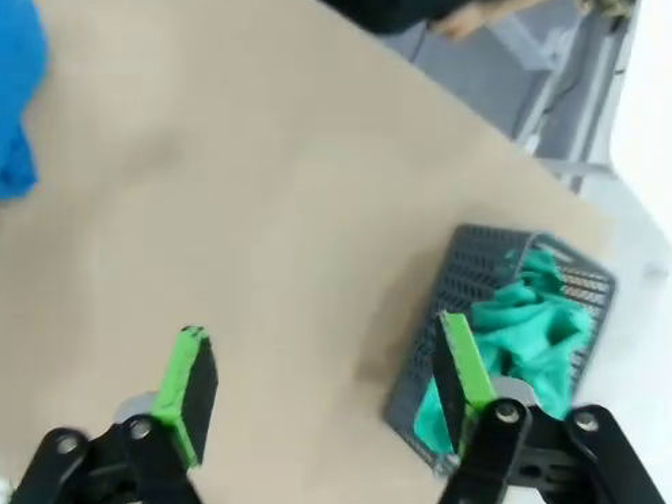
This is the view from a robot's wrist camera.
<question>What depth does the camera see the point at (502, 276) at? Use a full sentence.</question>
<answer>The point at (502, 276) lies at roughly 0.507 m from the camera.</answer>
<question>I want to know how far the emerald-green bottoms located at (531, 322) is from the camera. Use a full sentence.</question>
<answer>The camera is separated from the emerald-green bottoms located at (531, 322) by 0.439 m.</answer>
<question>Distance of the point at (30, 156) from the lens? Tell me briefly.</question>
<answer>The point at (30, 156) sits 0.367 m from the camera.</answer>
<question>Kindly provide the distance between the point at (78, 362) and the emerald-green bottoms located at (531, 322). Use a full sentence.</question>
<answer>A string stretched from the point at (78, 362) to the emerald-green bottoms located at (531, 322) would measure 0.439 m.</answer>
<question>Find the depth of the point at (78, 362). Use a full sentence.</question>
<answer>By my estimate, the point at (78, 362) is 0.430 m from the camera.</answer>
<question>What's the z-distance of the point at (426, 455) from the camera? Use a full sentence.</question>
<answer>From the lens, the point at (426, 455) is about 0.514 m away.</answer>
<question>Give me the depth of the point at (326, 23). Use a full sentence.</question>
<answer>From the lens, the point at (326, 23) is about 0.474 m away.</answer>
